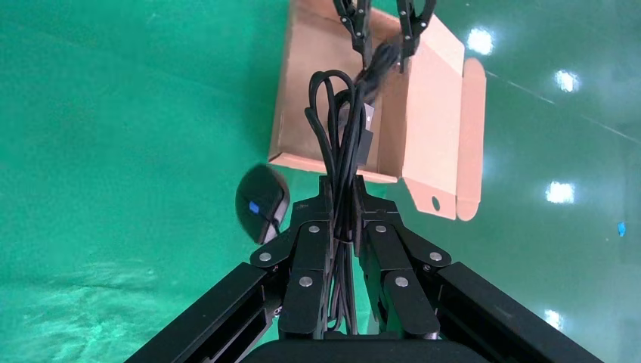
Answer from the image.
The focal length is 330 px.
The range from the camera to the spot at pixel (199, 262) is 39.7 cm.
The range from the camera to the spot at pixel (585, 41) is 79.2 cm.
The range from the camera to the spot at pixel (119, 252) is 36.3 cm.
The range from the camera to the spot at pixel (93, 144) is 35.8 cm.
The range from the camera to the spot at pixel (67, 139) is 34.9 cm.
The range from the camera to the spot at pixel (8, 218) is 32.5 cm.
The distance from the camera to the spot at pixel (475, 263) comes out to 58.5 cm.
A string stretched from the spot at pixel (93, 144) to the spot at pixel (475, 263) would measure 60.0 cm.
